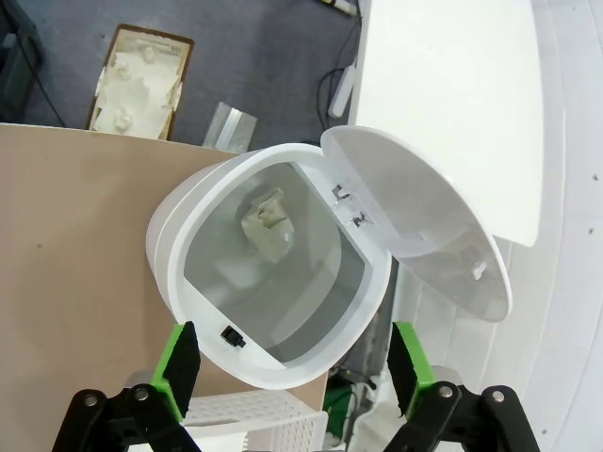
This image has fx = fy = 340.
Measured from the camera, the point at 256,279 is 30.9 centimetres away.
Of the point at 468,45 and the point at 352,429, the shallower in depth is the point at 468,45.
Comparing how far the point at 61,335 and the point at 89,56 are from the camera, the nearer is the point at 61,335.
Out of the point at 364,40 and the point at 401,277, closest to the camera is the point at 364,40.
